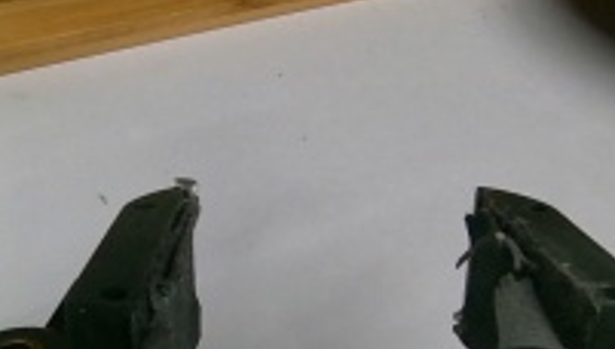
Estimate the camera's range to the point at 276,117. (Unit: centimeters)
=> Approximately 20.4cm
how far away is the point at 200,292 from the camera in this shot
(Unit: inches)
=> Approximately 6.3in
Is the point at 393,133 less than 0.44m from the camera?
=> Yes
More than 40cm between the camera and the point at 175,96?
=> No
